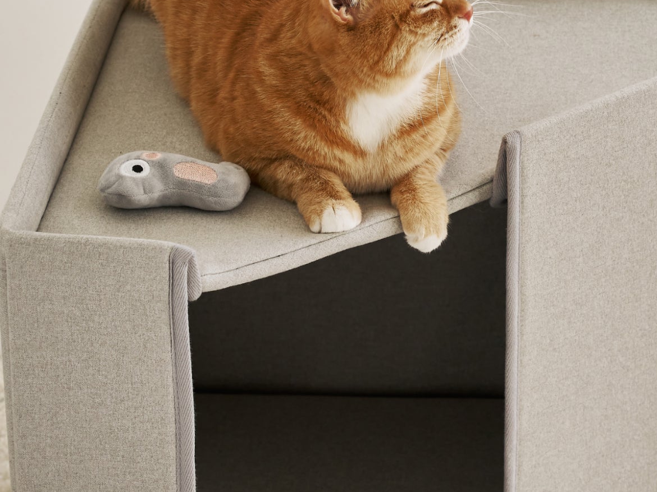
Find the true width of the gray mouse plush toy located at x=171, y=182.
~0.04 m
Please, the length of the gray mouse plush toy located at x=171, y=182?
~0.12 m
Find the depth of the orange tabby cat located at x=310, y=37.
~1.53 m
